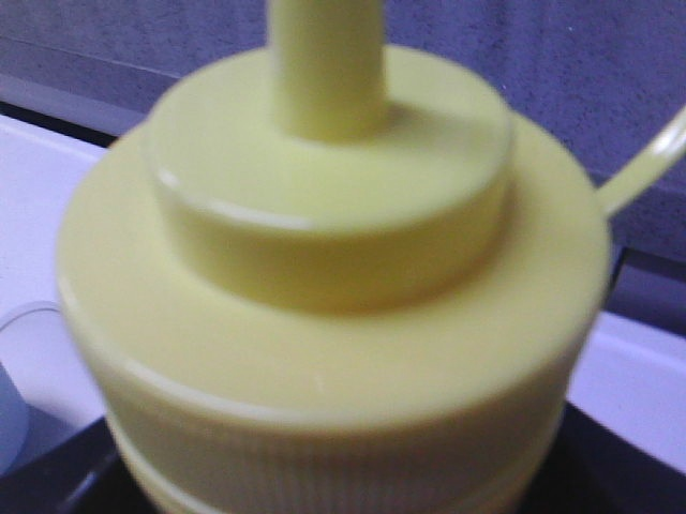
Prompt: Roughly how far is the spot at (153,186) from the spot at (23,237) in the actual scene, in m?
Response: 0.413 metres

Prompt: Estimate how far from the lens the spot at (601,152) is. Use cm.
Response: 27.0 centimetres

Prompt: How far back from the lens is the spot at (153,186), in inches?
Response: 2.5 inches

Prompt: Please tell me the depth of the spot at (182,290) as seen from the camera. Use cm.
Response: 6.1 centimetres

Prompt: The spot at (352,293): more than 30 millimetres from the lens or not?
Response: yes

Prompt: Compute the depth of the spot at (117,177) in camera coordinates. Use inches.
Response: 2.9 inches

